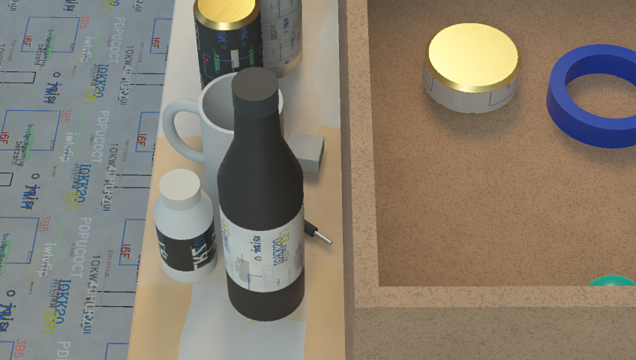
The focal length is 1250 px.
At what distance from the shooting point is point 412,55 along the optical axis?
1.13 metres

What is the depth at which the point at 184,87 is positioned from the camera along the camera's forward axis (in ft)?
3.65

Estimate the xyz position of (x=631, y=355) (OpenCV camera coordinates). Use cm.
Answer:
(18.6, 10.4, 74.3)

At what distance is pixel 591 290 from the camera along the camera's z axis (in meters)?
0.71

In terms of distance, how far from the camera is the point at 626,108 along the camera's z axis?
43.01 inches

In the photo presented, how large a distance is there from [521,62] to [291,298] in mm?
307

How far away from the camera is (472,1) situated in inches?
46.42

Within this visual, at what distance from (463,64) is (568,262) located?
0.660ft

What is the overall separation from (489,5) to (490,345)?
1.692 ft

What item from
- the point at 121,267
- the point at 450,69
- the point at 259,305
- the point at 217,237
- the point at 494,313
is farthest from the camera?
the point at 121,267

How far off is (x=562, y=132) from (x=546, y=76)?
6.6cm

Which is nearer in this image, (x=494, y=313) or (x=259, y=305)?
(x=494, y=313)

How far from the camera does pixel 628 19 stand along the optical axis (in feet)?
3.81

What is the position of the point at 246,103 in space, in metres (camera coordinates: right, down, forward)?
(-0.045, -0.048, 0.791)

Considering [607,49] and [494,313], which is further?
[607,49]

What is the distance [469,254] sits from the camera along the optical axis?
99.3 centimetres

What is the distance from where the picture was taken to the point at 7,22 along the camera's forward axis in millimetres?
2488
